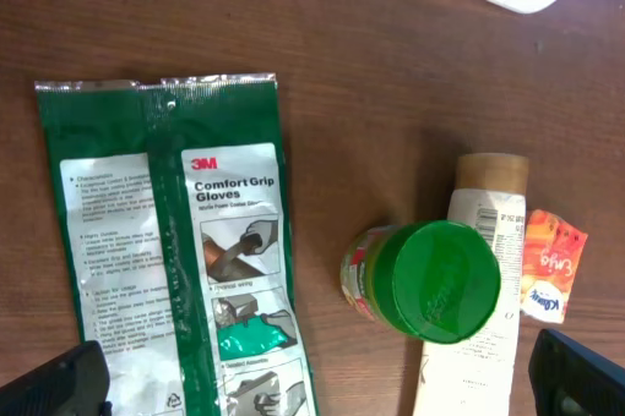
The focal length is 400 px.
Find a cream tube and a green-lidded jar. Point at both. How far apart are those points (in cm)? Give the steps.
Cream tube: pixel (462, 399), depth ≈ 27.6 cm
Green-lidded jar: pixel (419, 268), depth ≈ 20.6 cm
Difference in the image plane ≈ 11.2 cm
Depth difference = 27.6 − 20.6 = 7.0 cm
Total distance = √(difference in the image plane² + depth difference²) = √(11.2² + 7.0²) = 13.2 cm
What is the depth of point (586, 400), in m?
0.073
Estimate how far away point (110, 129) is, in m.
0.239
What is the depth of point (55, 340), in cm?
23.5
